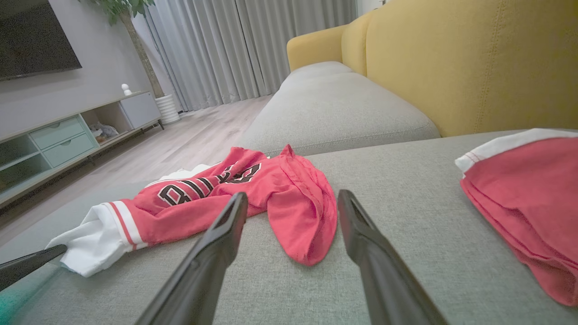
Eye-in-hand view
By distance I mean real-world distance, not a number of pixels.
distance point <317, 131> to point <527, 140> ... 16.7 in
distance point <364, 238> to point <422, 169> ... 9.8 in
distance point <229, 28> to point <284, 26> ... 30.7 in
distance camera to point <229, 28> ... 121.8 in
foreground pick, point <317, 131> vs point <422, 169> ... Point <422, 169>
distance camera to point <233, 40> ... 124.7 in
